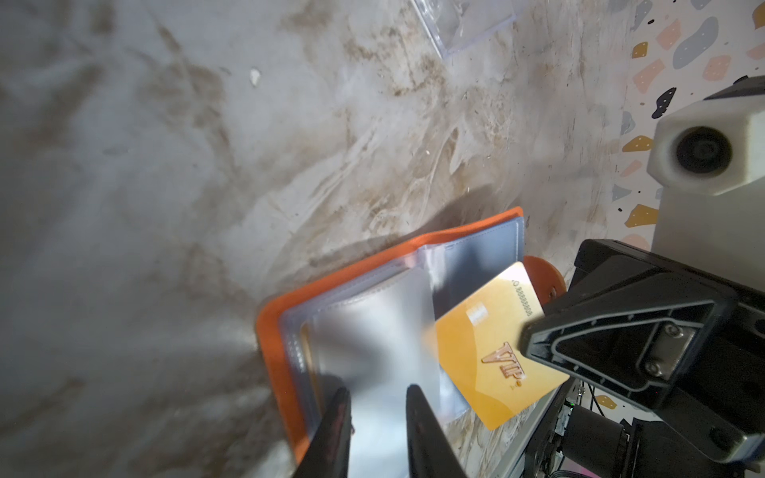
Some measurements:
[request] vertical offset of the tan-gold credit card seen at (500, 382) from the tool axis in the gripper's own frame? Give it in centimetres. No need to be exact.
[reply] Down: 3 centimetres
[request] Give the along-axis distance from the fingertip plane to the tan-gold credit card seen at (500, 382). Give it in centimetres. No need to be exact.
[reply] About 3 centimetres
